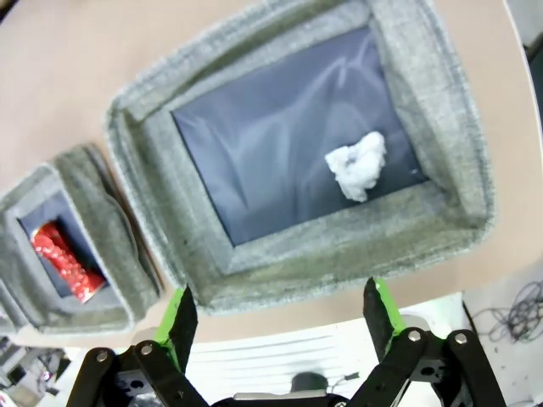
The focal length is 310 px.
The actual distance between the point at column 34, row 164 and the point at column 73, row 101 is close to 133 mm.
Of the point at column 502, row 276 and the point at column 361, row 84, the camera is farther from the point at column 502, row 276.
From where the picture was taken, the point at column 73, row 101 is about 319 mm away.
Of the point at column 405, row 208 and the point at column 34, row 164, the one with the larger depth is the point at column 34, row 164.
